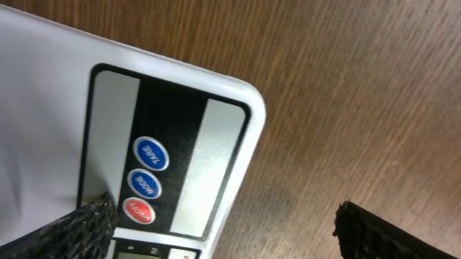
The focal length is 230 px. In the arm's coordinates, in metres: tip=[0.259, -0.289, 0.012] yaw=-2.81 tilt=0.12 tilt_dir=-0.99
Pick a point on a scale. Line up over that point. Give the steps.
Scale: pixel (43, 108)
Where the gripper would land: (229, 202)
Offset right in the image ≈ -0.063 m
Offset up in the image ≈ 0.044 m
Image right, in the arm's axes = (cos(yaw), sin(yaw)) = (cos(-2.81), sin(-2.81)) = (-0.946, -0.326)
Image up, in the arm's axes = (-sin(yaw), cos(yaw)) = (0.326, -0.946)
Move = offset right × image right + offset up × image up = -0.063 × (-0.946, -0.326) + 0.044 × (0.326, -0.946) = (0.074, -0.021) m
Target = tip + move = (0.259, -0.289) + (0.074, -0.021) = (0.333, -0.310) m
Distance to move = √(0.074² + (-0.021)²) = 0.077 m
Lined up before the move (within 0.02 m)? 0.077 ≥ 0.02, so no
